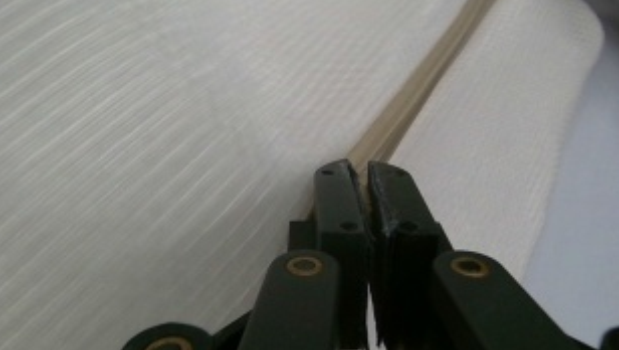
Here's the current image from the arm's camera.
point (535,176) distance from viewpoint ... 0.204 m
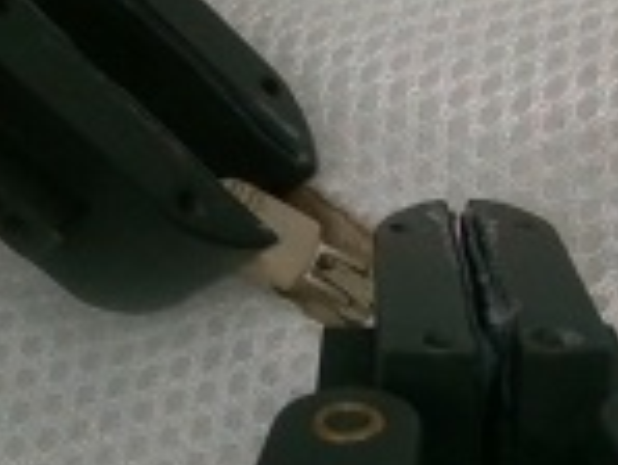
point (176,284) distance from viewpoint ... 0.108 m
